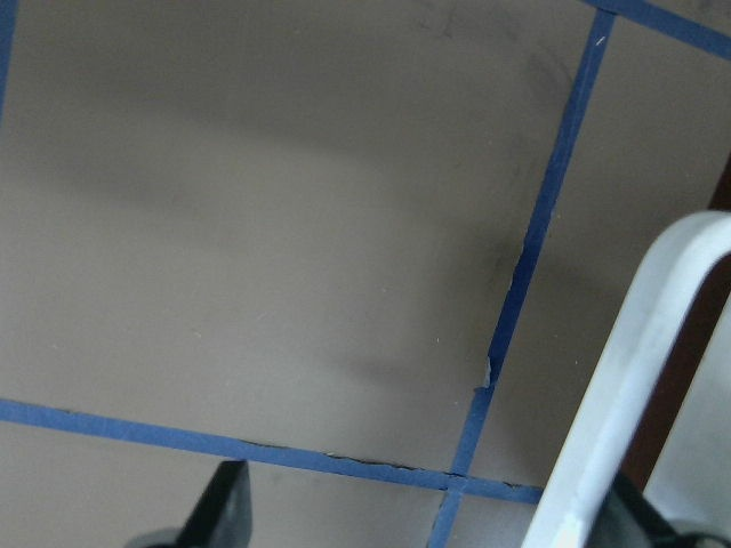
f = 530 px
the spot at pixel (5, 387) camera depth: 22 cm.
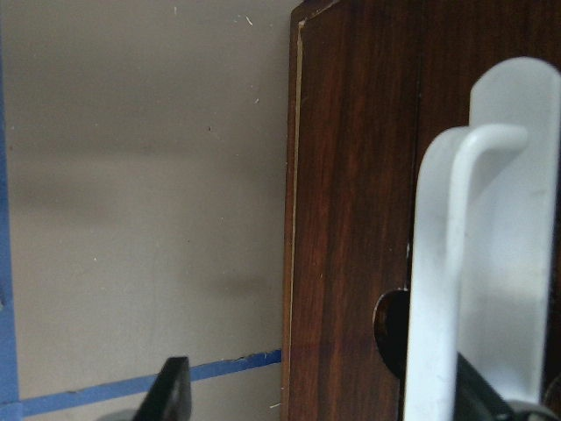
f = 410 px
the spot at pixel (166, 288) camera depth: 24 cm.
